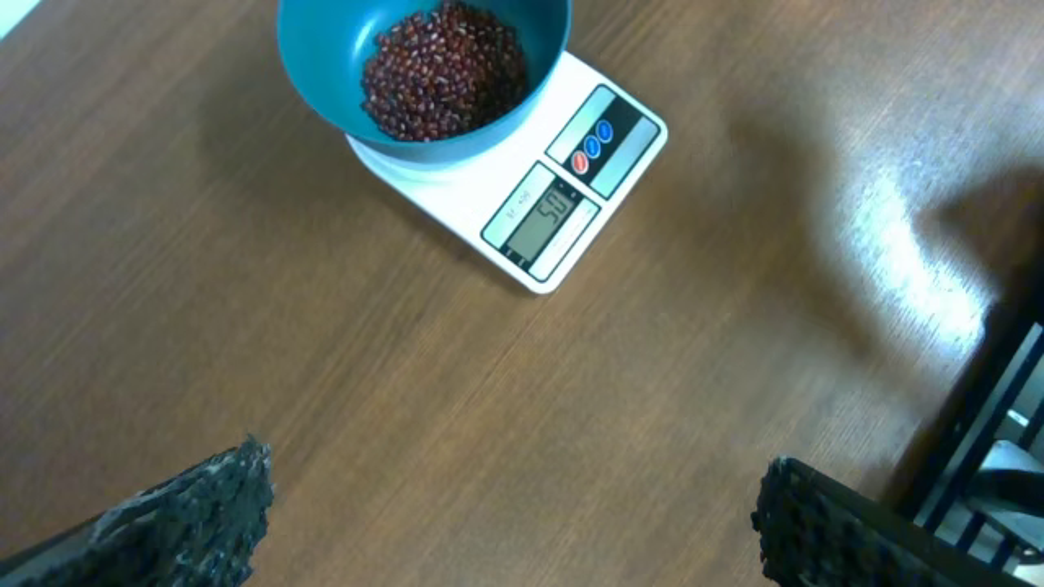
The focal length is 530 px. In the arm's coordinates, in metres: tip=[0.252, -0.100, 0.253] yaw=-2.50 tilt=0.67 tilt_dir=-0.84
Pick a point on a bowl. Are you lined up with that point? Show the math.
Bowl: at (421, 74)
Spot straight below the gripper: (547, 426)
Error right in the image ≈ -0.082 m
Error up in the image ≈ 0.229 m
Image right, in the arm's axes = (cos(yaw), sin(yaw)) = (cos(-2.50), sin(-2.50)) = (-0.801, -0.598)
Image up, in the arm's axes = (-sin(yaw), cos(yaw)) = (0.598, -0.801)
Move = error right * image right + error up * image up = -0.082 * (-0.801, -0.598) + 0.229 * (0.598, -0.801) = (0.203, -0.134) m
New position = tip + move = (0.252, -0.100) + (0.203, -0.134) = (0.455, -0.234) m
Distance to move = sqrt(0.203^2 + (-0.134)^2) = 0.243 m
Lined up (within 0.02 m)? 0.243 >= 0.02, so no
